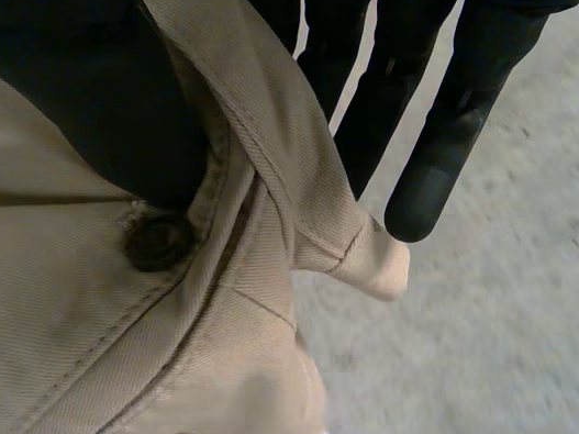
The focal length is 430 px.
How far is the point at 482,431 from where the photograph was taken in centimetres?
51.8

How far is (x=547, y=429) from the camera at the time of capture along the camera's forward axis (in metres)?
0.493

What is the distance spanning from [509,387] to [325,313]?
24.3 cm

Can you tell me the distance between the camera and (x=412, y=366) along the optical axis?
0.561 metres

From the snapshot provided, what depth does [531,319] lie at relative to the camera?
0.519m

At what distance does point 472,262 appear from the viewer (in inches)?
21.83

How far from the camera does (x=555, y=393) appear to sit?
497 mm

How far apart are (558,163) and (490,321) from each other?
21.1 centimetres

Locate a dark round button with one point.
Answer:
[156,240]

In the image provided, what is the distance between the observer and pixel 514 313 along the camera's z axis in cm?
52.7

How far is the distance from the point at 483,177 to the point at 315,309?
0.288 metres

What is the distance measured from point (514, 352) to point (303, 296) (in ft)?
0.912

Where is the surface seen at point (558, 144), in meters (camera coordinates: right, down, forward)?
(0.331, -0.089, 0.541)

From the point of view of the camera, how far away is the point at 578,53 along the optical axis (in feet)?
1.804

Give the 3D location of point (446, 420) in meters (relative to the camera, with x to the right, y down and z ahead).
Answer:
(0.195, 0.253, 0.535)
